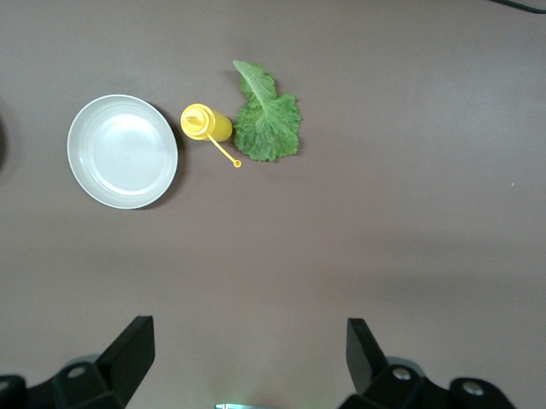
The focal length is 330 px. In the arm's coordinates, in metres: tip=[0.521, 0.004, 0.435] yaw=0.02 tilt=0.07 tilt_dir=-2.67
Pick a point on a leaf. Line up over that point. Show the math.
Leaf: pixel (268, 121)
Going straight down, the gripper lands at: (282, 202)
Error right in the picture ≈ -0.023 m
Error up in the picture ≈ 0.142 m
Picture right, in the arm's axes = (cos(yaw), sin(yaw)) = (cos(0.02), sin(0.02)) = (1.000, 0.020)
Picture up, in the arm's axes = (-sin(yaw), cos(yaw)) = (-0.020, 1.000)
Move = error right × picture right + error up × picture up = -0.023 × (1.000, 0.020) + 0.142 × (-0.020, 1.000) = (-0.026, 0.142) m
New position = tip + move = (0.521, 0.004) + (-0.026, 0.142) = (0.495, 0.146) m
Length of the move = √((-0.026)² + 0.142²) = 0.144 m
Lined up to begin with (within 0.02 m)? 0.144 ≥ 0.02, so no
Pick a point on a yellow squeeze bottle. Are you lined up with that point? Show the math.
Yellow squeeze bottle: pixel (203, 123)
Going straight down, the gripper lands at: (282, 202)
Error right in the picture ≈ -0.099 m
Error up in the picture ≈ 0.127 m
Picture right, in the arm's axes = (cos(yaw), sin(yaw)) = (cos(0.02), sin(0.02)) = (1.000, 0.020)
Picture up, in the arm's axes = (-sin(yaw), cos(yaw)) = (-0.020, 1.000)
Move = error right × picture right + error up × picture up = -0.099 × (1.000, 0.020) + 0.127 × (-0.020, 1.000) = (-0.102, 0.125) m
New position = tip + move = (0.521, 0.004) + (-0.102, 0.125) = (0.419, 0.129) m
Length of the move = √((-0.102)² + 0.125²) = 0.161 m
Lined up (within 0.02 m)? 0.161 ≥ 0.02, so no
